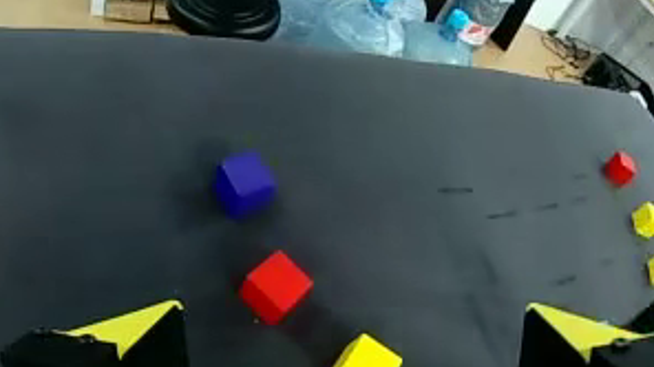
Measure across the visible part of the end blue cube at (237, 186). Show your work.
True span: about 3.9 cm
Edge pixels: (218, 196), (269, 170)
Apparent span = sqrt((269 - 218)^2 + (196 - 170)^2) = 57 px
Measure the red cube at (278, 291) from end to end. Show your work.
True span: about 3.1 cm
Edge pixels: (255, 268), (292, 306)
Apparent span = sqrt((292 - 255)^2 + (306 - 268)^2) = 53 px
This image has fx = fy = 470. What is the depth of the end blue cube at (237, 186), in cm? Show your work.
Distance from the camera = focal length * true span / apparent span = 470 * 3.9 / 57 = 32.2 cm
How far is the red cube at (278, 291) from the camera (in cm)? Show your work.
Distance from the camera = focal length * true span / apparent span = 470 * 3.1 / 53 = 27.5 cm
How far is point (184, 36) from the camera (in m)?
0.414
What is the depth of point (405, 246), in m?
0.359
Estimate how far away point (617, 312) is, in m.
0.402
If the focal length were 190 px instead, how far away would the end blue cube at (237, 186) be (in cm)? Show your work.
Distance from the camera = focal length * true span / apparent span = 190 * 3.9 / 57 = 13.0 cm
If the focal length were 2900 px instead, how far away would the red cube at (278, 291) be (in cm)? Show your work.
Distance from the camera = focal length * true span / apparent span = 2900 * 3.1 / 53 = 169.6 cm
